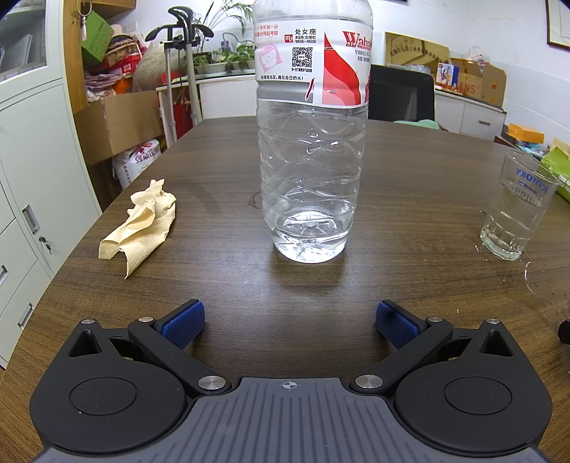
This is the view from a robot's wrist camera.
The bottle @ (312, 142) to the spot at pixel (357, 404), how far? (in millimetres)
Roughly 122 millimetres in a straight line.
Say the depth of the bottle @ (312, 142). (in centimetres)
It's roughly 13.4 centimetres from the lens.
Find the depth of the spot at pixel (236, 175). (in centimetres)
30.9 centimetres, roughly.
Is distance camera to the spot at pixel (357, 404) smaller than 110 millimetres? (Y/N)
Y
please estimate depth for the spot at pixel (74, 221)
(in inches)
33.4 inches.
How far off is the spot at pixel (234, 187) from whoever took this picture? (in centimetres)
I'd estimate 28.5 centimetres.
